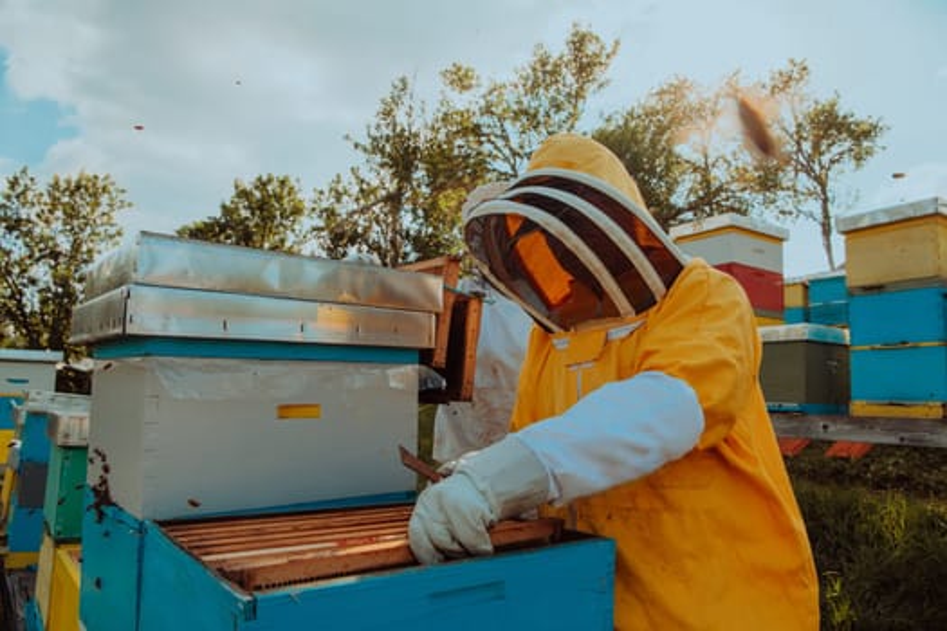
> Determine whether the yellow sleeve at (706, 345) is narrower than 0.1 m.
no
> Let's figure out how wide the white cuff is. Roughly is fine. Answer in a sentence.
It's about 0.13 m across.
> Looking at the picture, what's the actual width of the white glove? Roughly is fine. Tell me briefly.
0.12 m
